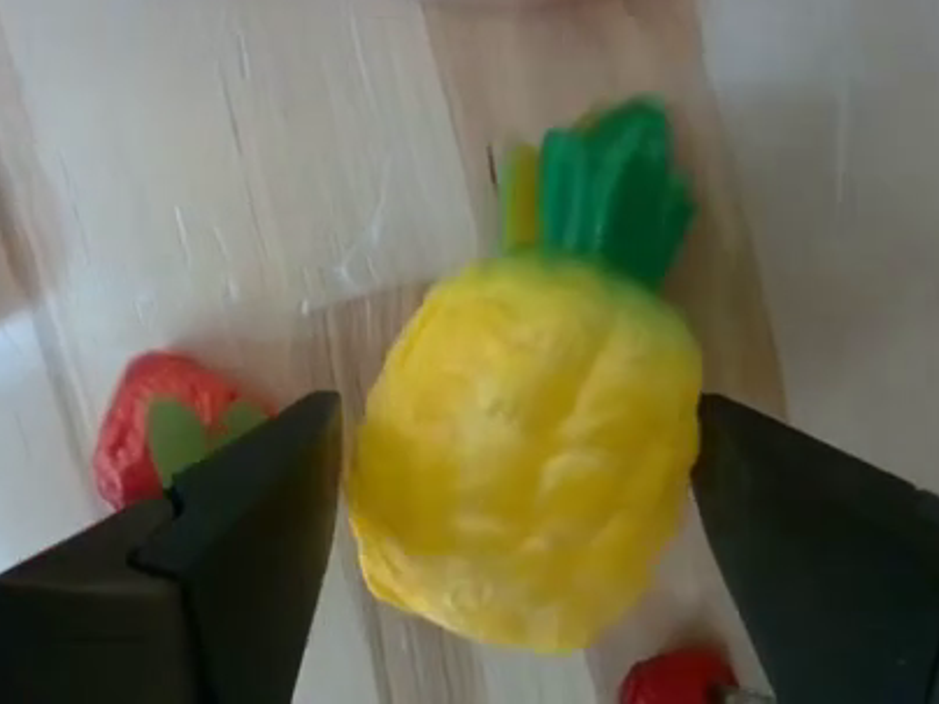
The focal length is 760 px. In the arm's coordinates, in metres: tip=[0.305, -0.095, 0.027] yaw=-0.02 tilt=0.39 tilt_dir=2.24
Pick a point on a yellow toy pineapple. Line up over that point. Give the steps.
Yellow toy pineapple: at (526, 449)
Going straight down, the gripper lands at: (517, 424)
Offset right in the image ≈ 0.003 m
Offset up in the image ≈ 0.001 m
Image right, in the arm's axes = (cos(yaw), sin(yaw)) = (cos(-0.02), sin(-0.02)) = (1.000, -0.020)
Image up, in the arm's axes = (-sin(yaw), cos(yaw)) = (0.020, 1.000)
Move = offset right · image right + offset up · image up = 0.003 · (1.000, -0.020) + 0.001 · (0.020, 1.000) = (0.003, 0.001) m
Target = tip + move = (0.305, -0.095) + (0.003, 0.001) = (0.308, -0.094) m
Length of the move = √(0.003² + 0.001²) = 0.003 m
Lined up already (within 0.02 m)? 0.003 < 0.02, so yes
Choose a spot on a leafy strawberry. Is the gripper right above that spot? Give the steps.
Leafy strawberry: at (180, 412)
Going straight down, the gripper lands at: (517, 424)
Offset right in the image ≈ -0.057 m
Offset up in the image ≈ -0.001 m
Image right, in the arm's axes = (cos(yaw), sin(yaw)) = (cos(-0.02), sin(-0.02)) = (1.000, -0.020)
Image up, in the arm's axes = (-sin(yaw), cos(yaw)) = (0.020, 1.000)
Move = offset right · image right + offset up · image up = -0.057 · (1.000, -0.020) + (-0.001) · (0.020, 1.000) = (-0.057, 0.000) m
Target = tip + move = (0.305, -0.095) + (-0.057, 0.000) = (0.248, -0.095) m
Length of the move = √((-0.057)² + 0.000²) = 0.057 m
Lined up (within 0.02 m)? 0.057 ≥ 0.02, so no
